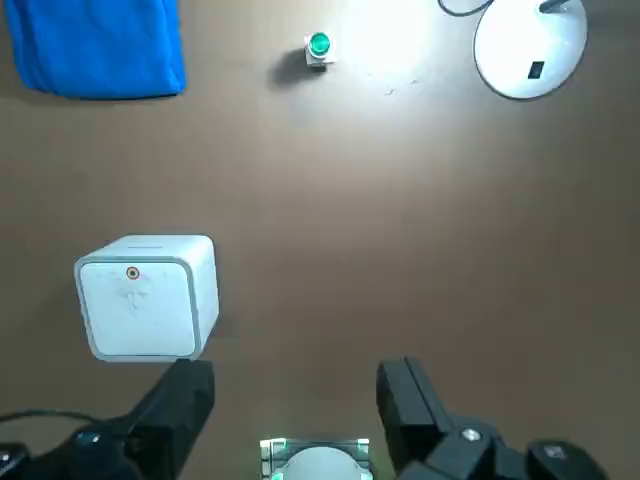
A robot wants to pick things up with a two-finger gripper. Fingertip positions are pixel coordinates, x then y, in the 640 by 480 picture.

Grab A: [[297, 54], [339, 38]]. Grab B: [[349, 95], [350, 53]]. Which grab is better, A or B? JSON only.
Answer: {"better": "A", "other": "misses"}

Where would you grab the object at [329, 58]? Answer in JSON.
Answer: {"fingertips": [[320, 28], [321, 71]]}

